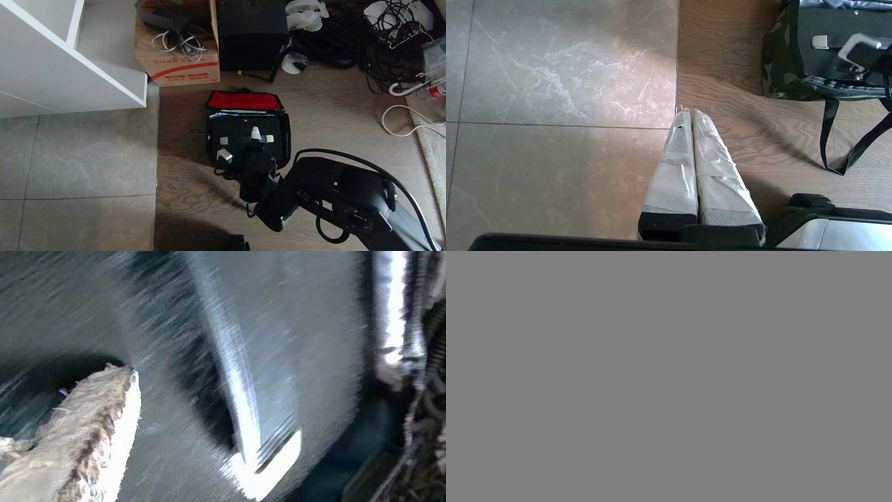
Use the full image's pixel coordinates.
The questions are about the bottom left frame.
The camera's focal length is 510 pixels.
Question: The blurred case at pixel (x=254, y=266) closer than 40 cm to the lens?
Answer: yes

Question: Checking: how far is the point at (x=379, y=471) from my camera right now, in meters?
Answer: 0.250 m

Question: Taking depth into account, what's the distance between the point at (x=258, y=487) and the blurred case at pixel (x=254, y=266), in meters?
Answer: 0.093 m

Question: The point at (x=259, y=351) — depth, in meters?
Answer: 0.163 m

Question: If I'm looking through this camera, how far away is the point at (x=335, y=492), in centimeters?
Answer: 23.5 cm

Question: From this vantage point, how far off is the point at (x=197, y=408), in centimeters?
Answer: 15.7 cm

